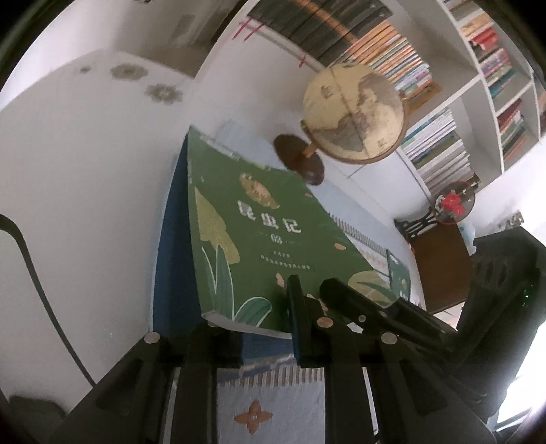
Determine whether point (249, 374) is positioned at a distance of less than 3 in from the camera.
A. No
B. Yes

A

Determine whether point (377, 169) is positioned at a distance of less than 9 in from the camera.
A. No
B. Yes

A

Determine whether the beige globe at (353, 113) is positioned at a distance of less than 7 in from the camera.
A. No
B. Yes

A

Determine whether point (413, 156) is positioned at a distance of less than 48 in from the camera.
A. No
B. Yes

B

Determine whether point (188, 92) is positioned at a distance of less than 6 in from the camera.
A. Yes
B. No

B

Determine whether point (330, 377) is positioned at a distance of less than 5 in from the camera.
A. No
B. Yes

B

